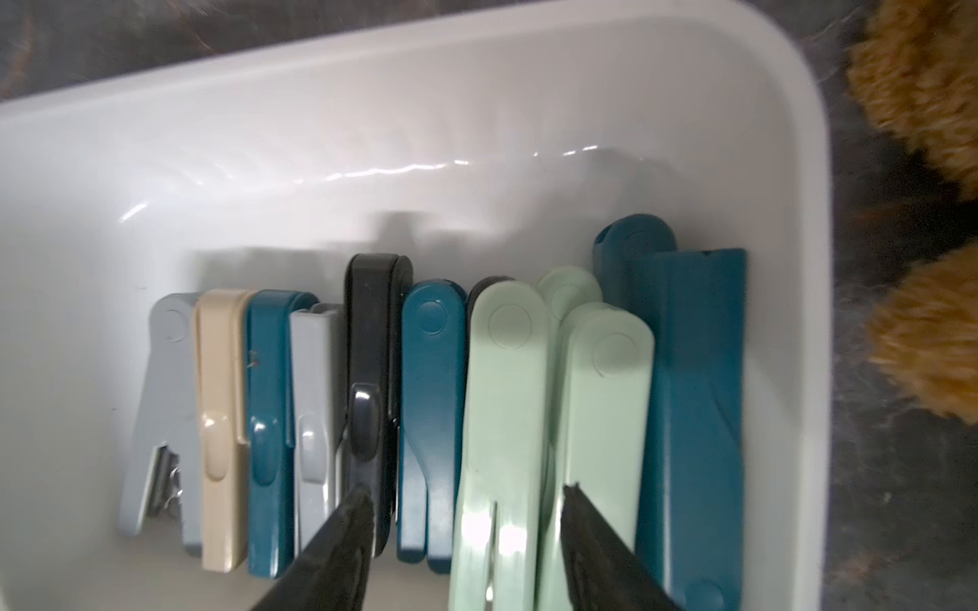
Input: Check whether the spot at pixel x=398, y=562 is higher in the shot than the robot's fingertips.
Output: No.
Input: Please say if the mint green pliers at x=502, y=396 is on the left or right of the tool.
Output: From what I can see, right.
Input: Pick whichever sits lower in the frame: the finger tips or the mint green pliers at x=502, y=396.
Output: In the frame, the finger tips appear lower than the mint green pliers at x=502, y=396.
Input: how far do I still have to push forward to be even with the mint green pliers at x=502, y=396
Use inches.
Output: It's 1.8 inches.
